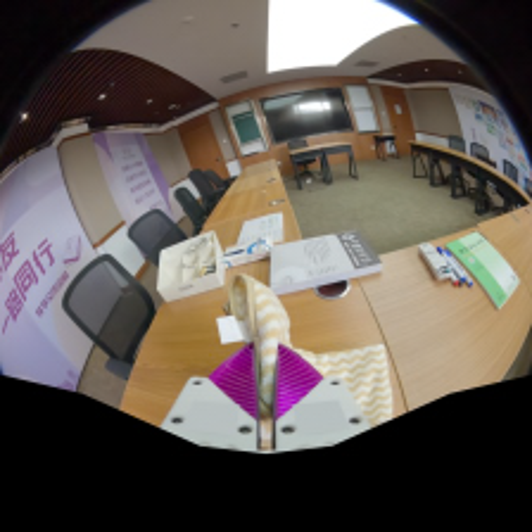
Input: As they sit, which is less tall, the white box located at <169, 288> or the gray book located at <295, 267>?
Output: the gray book
